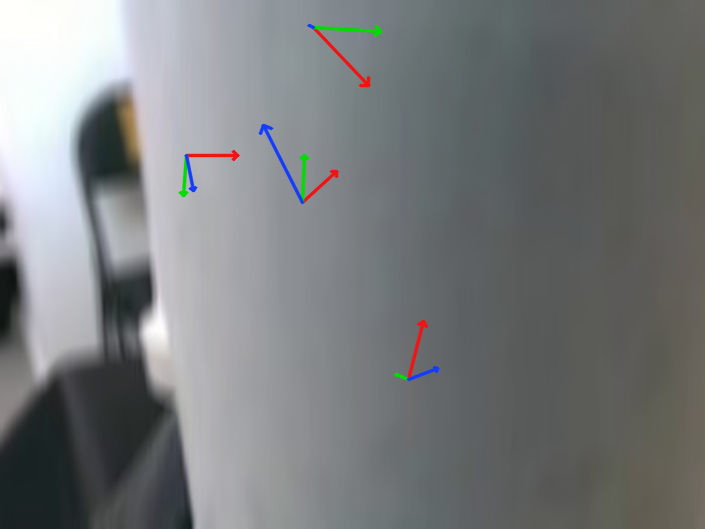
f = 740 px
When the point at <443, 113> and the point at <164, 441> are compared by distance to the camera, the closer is the point at <443, 113>.
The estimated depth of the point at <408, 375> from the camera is 50 mm.
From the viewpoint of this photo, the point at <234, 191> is 50 mm away.
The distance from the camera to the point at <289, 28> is 46 mm.
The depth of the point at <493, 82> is 44 mm.
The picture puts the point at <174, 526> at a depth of 62 mm.
